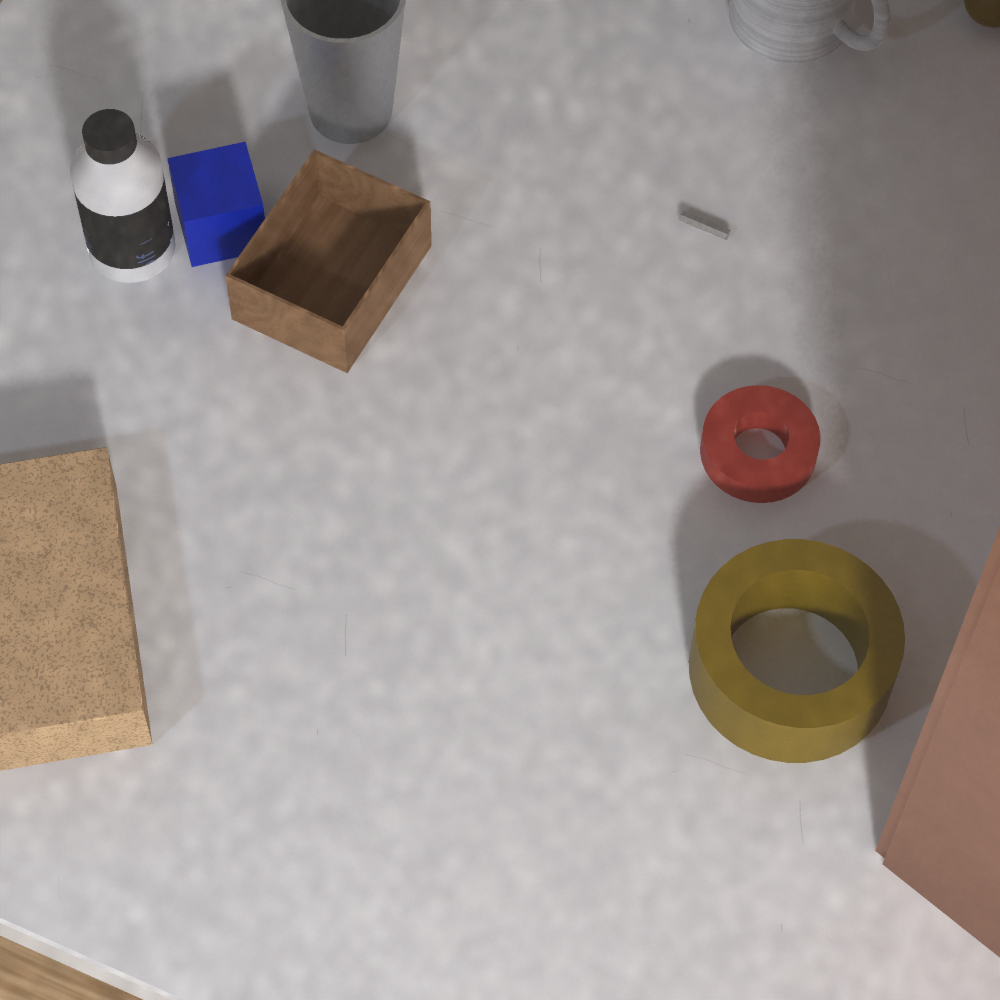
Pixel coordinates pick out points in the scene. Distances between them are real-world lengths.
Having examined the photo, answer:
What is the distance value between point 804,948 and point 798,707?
0.128 metres

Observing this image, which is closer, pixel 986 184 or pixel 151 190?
pixel 151 190

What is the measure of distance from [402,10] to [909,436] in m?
0.392

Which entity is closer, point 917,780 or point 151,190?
point 917,780

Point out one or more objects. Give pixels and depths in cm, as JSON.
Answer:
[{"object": "bottle", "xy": [122, 199], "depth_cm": 149.7}]

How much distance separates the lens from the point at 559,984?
4.462 ft

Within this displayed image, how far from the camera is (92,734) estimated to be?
139.6 cm

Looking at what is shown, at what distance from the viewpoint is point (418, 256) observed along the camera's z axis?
1.569m

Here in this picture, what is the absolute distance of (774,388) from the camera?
1.516 m

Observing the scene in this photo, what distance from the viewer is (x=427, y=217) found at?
1.551m

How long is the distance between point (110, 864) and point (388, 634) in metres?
0.202

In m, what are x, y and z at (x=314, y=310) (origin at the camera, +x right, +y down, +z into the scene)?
(-0.112, -0.114, 1.558)

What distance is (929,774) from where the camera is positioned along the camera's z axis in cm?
127.5

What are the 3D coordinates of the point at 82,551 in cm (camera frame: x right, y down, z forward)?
(-23.1, 2.9, 142.9)

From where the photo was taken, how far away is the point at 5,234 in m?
1.585

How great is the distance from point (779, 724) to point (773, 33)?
48.7 cm

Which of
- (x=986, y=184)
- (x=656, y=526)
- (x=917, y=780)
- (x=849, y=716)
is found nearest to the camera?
(x=917, y=780)

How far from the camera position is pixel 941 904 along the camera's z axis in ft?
4.513
